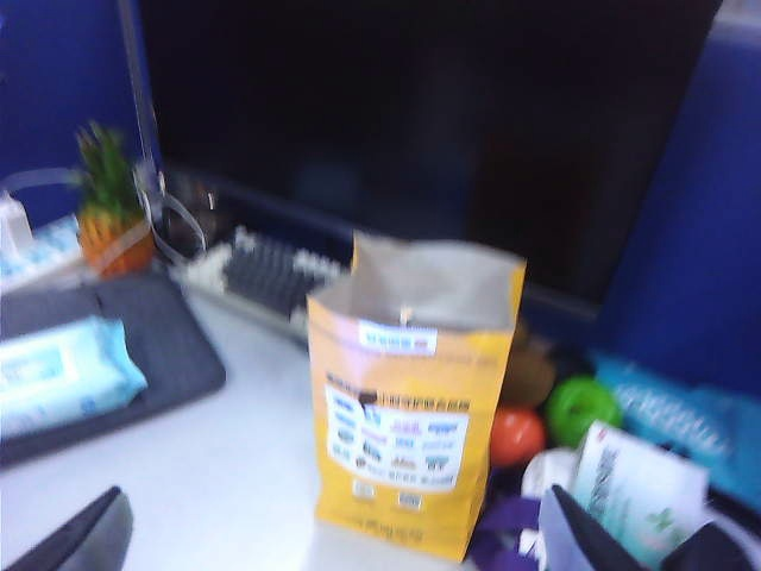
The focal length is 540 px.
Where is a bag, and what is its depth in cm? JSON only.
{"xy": [410, 333], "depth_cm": 36.3}
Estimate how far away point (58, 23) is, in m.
0.770
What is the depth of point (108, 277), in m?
0.800
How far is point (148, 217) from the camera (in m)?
0.799
